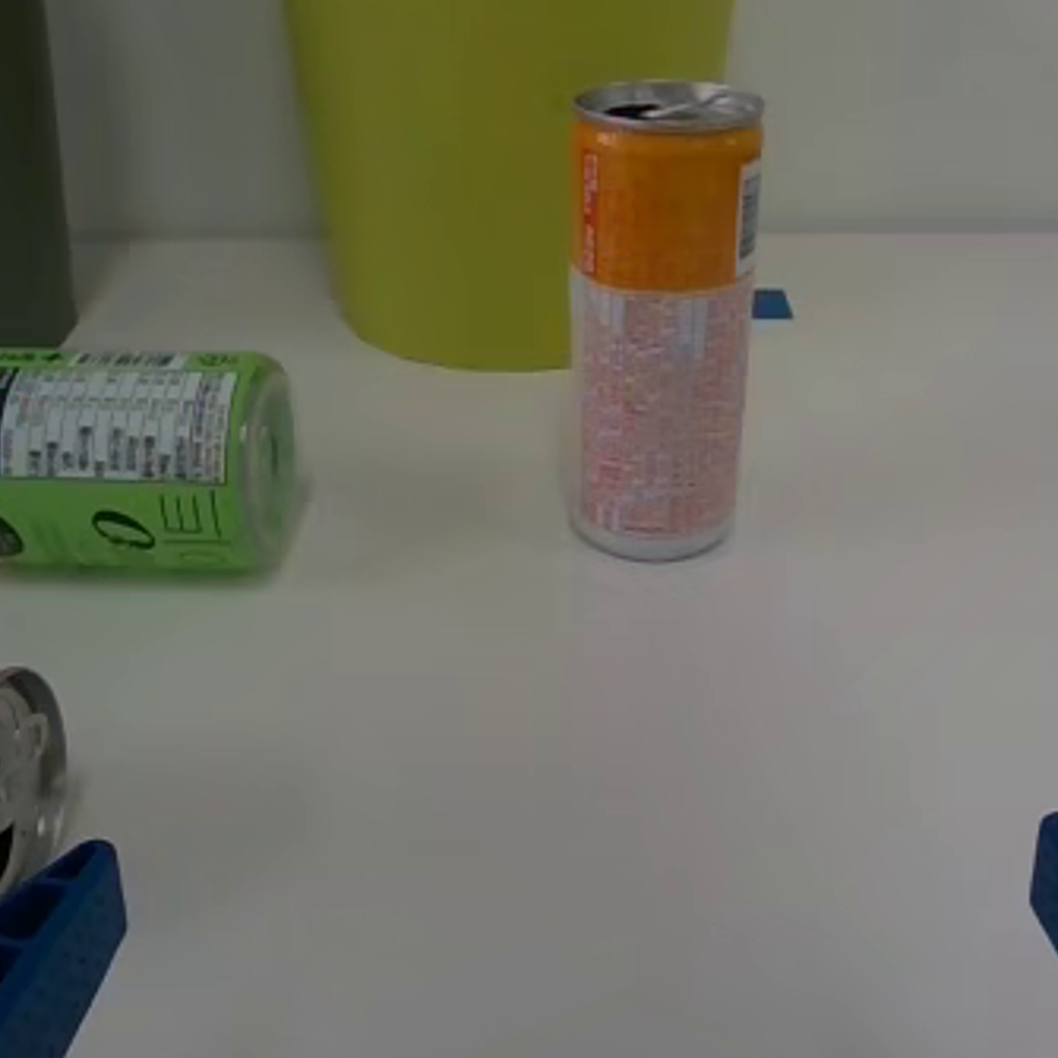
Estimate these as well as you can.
Edge to edge, how wide is the orange-and-pink can? 5.0 cm
What is the distance between the camera and the orange-and-pink can? 33.9 cm
Work out how long the orange-and-pink can is. 13.9 cm
